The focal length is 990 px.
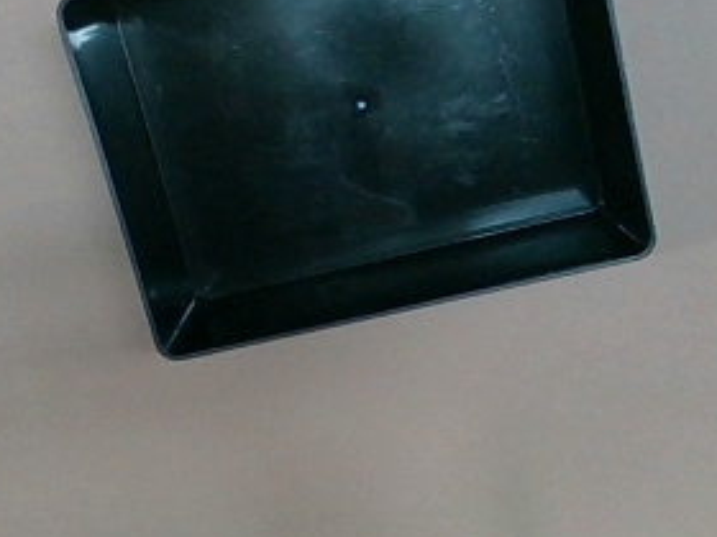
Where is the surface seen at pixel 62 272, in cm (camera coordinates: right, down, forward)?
(-22.4, 0.3, 73.4)

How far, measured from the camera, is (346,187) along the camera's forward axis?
0.710 m

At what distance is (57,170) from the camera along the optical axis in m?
0.713

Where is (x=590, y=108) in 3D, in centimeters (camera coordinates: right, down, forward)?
(15.5, -10.8, 68.0)

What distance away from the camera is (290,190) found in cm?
71.2

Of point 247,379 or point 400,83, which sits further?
point 247,379

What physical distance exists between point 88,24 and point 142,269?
0.165 meters

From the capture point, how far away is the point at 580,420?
749 millimetres

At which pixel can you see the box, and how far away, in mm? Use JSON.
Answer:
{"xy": [357, 139], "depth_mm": 700}

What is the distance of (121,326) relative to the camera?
744 millimetres

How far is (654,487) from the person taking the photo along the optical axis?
760 millimetres

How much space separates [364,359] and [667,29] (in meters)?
0.311

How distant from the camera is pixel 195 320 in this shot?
695mm

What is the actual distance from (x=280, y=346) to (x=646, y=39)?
0.335 m

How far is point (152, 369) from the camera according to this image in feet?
2.469

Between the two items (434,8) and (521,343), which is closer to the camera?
(434,8)

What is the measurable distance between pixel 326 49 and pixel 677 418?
1.211 feet
